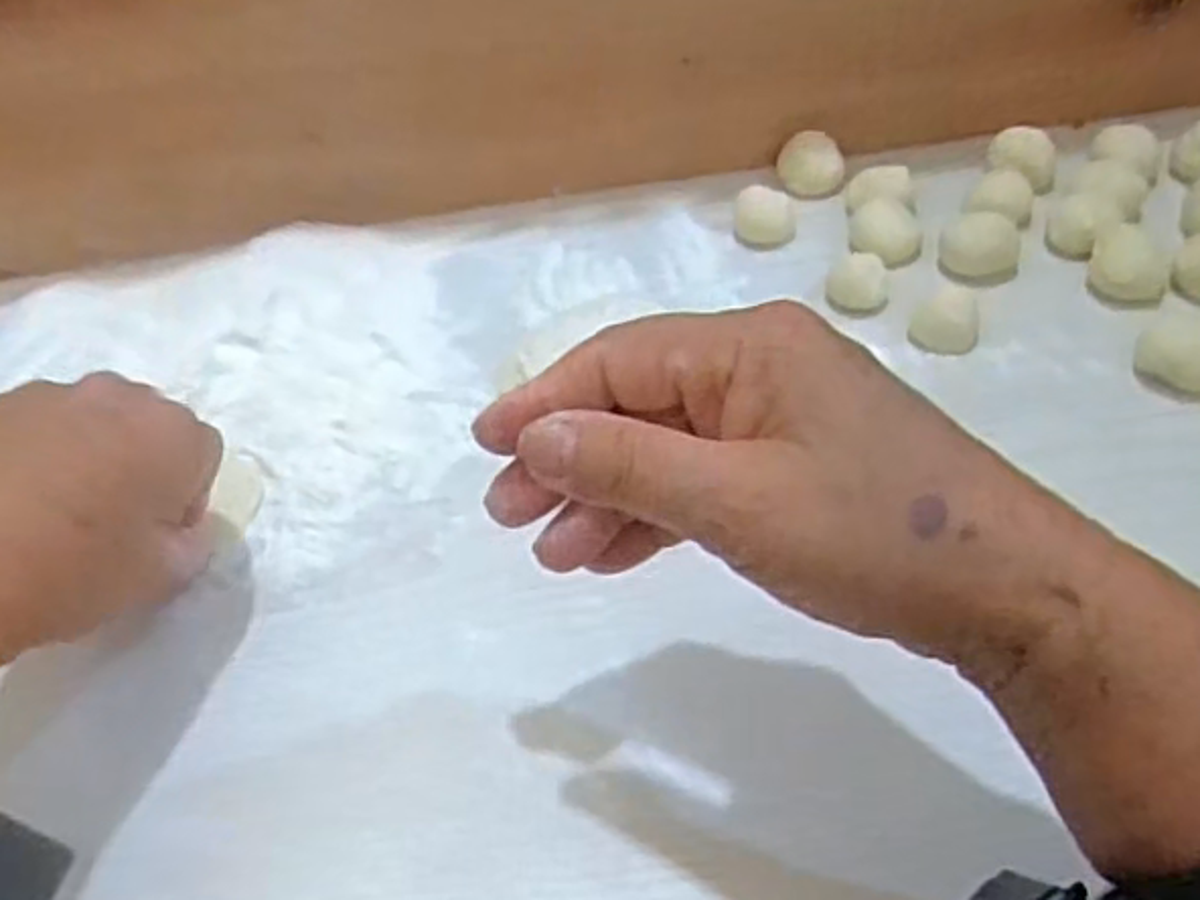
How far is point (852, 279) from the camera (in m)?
0.47
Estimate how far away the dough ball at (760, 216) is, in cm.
51.4
